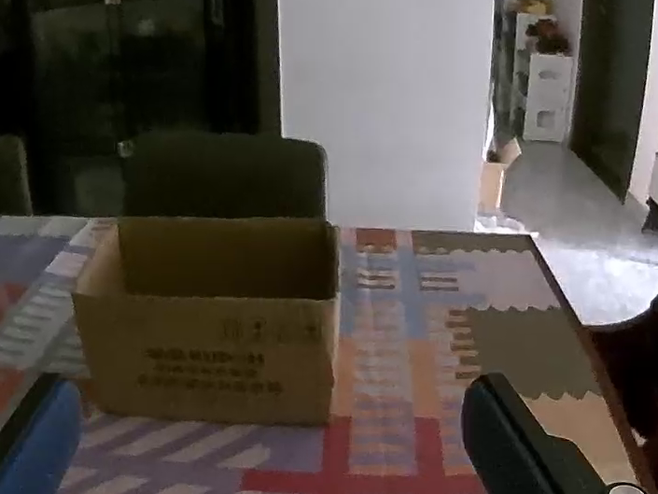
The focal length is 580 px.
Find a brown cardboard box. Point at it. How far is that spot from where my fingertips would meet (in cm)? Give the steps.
Where the fingertips would meet: pixel (276, 377), depth: about 12.9 cm
Brown cardboard box: pixel (198, 318), depth: about 47.1 cm
Ahead = object depth - fingertip depth = 47.1 - 12.9 = 34.2 cm
Right of the fingertips: about -6.2 cm
Down from the fingertips: about 4.7 cm
Straight-line distance = sqrt(ahead^2 + right^2 + down^2) = sqrt(34.2^2 + (-6.2)^2 + 4.7^2) = 35.1 cm
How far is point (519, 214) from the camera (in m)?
2.58
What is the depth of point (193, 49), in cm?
168.3
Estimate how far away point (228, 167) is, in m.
0.99
